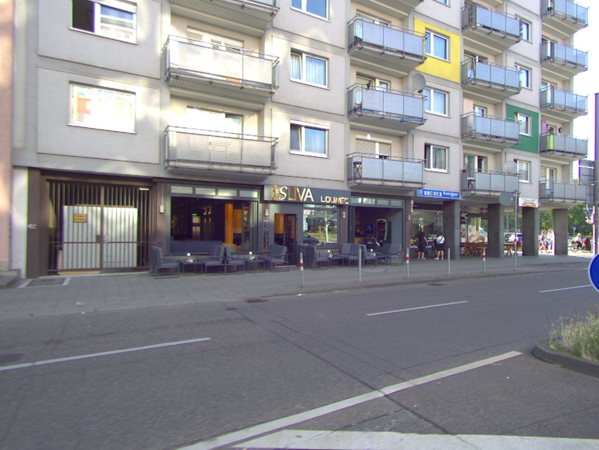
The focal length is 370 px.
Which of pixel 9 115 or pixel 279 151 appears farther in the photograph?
pixel 279 151

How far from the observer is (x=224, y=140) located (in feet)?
42.0

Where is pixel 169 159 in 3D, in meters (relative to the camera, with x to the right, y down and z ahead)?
(-4.20, -2.05, 12.18)

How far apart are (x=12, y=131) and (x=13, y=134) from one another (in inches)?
3.7

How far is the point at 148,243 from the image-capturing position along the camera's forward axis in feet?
43.0

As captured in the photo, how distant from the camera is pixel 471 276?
13026 millimetres

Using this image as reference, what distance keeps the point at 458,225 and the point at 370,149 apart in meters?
10.1

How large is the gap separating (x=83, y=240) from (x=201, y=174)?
4.29 m

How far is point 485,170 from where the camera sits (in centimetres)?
2141

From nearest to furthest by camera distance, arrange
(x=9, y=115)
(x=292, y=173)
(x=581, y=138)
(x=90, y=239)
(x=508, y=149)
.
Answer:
1. (x=9, y=115)
2. (x=90, y=239)
3. (x=292, y=173)
4. (x=508, y=149)
5. (x=581, y=138)

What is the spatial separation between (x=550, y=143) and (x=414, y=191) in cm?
1170

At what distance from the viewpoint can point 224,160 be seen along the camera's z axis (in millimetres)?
12725

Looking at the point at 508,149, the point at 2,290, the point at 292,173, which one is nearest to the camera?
the point at 2,290

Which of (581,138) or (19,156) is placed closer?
(19,156)

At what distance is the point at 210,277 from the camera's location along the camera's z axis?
460 inches

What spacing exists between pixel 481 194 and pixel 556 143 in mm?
7488

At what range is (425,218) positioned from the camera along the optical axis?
955 inches

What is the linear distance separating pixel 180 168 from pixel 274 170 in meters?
3.60

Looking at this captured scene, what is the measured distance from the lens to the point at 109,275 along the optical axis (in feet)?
37.4

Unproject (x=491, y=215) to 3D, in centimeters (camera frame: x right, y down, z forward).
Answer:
(1147, -58, 2156)

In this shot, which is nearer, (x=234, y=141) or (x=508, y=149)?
(x=234, y=141)

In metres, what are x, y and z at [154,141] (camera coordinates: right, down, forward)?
(-4.82, -2.67, 12.54)

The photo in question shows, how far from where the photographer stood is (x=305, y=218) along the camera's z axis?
1573 cm
